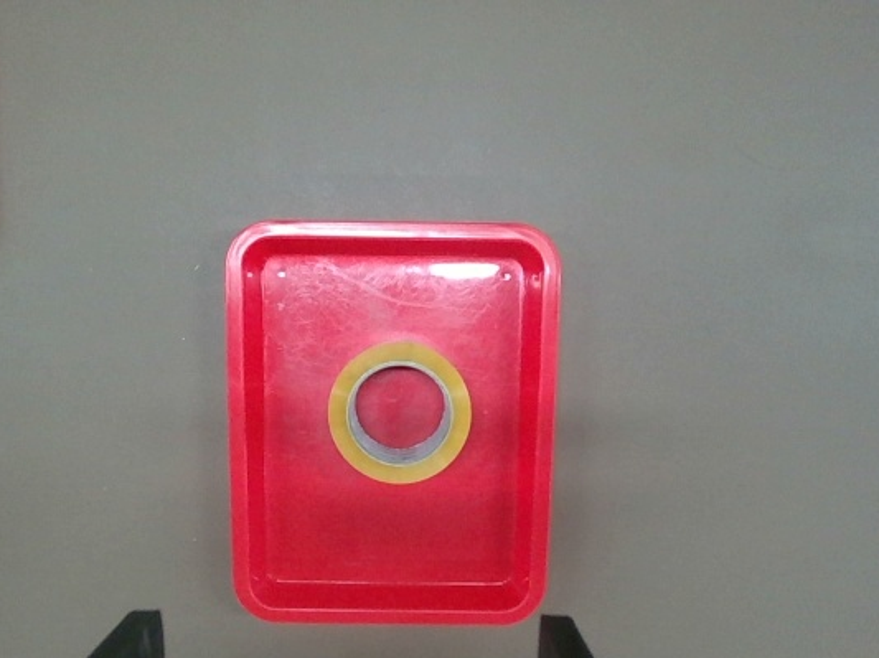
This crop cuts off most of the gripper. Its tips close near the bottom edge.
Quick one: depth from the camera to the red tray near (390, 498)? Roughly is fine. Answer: About 56 cm.
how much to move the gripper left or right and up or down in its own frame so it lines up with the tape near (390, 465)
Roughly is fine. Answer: Right by 1 cm / down by 3 cm.
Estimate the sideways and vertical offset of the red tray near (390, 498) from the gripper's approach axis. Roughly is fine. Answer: Right by 1 cm / down by 7 cm.
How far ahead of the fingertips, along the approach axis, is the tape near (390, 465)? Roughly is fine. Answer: Approx. 34 cm.
